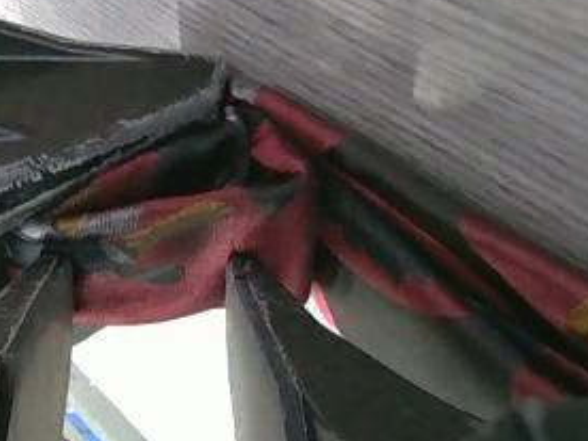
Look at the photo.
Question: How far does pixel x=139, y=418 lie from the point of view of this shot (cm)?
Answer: 31.8 centimetres from the camera.

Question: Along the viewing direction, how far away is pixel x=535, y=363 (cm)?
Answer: It's roughly 12.2 centimetres from the lens.

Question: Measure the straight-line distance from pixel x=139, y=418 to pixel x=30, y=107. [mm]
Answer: Around 204 millimetres, point to point.

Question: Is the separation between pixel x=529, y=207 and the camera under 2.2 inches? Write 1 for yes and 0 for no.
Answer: 0

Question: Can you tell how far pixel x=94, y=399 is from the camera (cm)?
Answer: Its depth is about 35.3 centimetres.

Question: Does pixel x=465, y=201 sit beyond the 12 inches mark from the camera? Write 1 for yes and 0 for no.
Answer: 0

